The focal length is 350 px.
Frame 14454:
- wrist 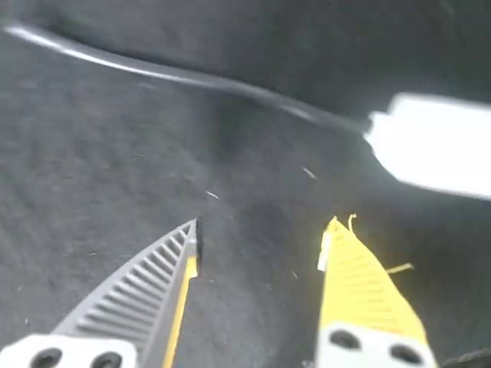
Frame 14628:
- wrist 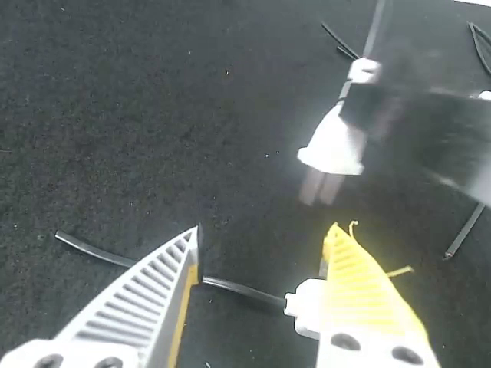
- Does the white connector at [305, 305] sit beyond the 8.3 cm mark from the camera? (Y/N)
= Y
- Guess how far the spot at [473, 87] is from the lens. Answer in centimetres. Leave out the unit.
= 36.5
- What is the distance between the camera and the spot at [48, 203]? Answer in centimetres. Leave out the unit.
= 20.5
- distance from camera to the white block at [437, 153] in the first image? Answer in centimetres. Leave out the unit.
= 13.8
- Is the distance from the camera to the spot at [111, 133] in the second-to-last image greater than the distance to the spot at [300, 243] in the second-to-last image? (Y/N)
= N
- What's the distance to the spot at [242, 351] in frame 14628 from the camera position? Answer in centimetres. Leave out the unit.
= 18.6
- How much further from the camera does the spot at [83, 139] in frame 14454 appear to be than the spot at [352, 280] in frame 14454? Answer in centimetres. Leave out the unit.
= 4.1
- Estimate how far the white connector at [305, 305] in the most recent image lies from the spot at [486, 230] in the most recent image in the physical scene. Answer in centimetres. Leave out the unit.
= 17.2
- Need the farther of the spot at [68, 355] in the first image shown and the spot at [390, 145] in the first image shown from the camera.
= spot at [390, 145] in the first image shown
